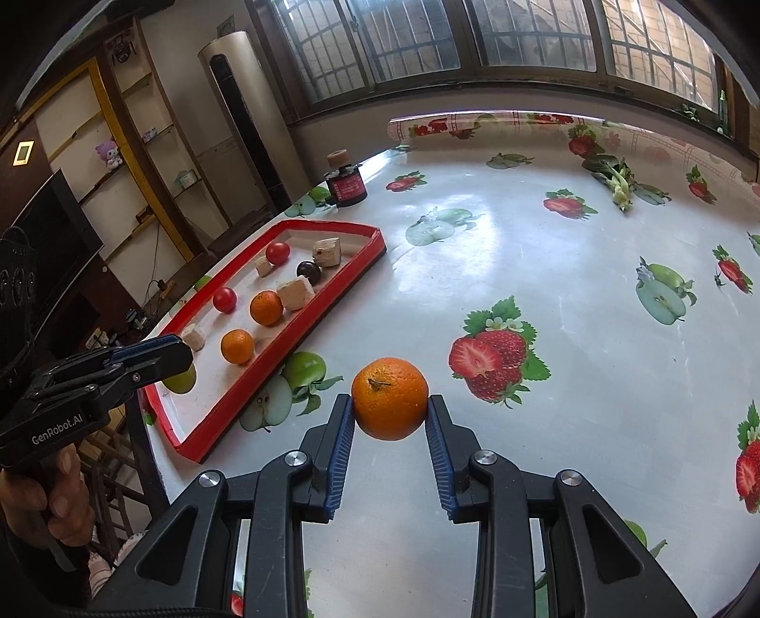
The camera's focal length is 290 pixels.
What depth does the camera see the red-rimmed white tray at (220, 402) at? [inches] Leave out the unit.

7.9

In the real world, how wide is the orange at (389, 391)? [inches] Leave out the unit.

1.2

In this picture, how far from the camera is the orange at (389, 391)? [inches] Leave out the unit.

4.4

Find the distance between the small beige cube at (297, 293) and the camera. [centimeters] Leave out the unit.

27.9

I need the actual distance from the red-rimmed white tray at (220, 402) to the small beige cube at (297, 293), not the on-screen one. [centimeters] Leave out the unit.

13.0

